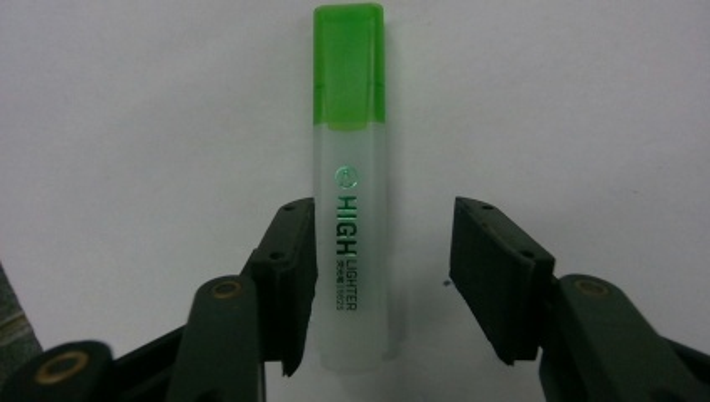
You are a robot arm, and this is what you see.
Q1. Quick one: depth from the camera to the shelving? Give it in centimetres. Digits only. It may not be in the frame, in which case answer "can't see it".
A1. can't see it

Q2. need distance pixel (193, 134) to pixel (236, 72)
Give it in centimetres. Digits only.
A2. 3.0

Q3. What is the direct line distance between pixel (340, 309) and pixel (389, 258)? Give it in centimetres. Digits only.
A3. 2.6

